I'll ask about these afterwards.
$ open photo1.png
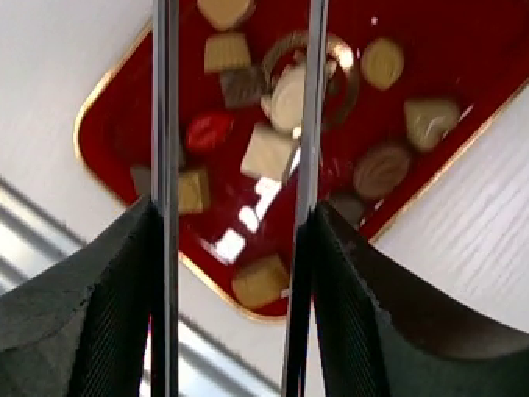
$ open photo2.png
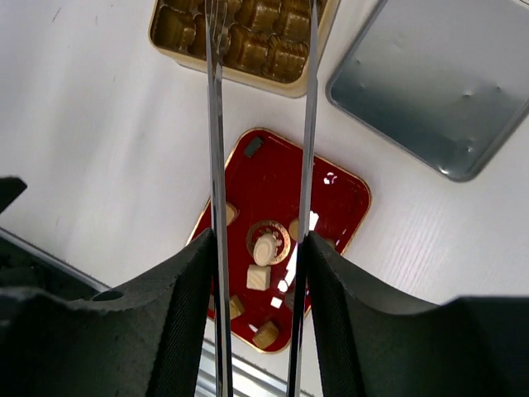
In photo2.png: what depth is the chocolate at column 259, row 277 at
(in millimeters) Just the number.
384
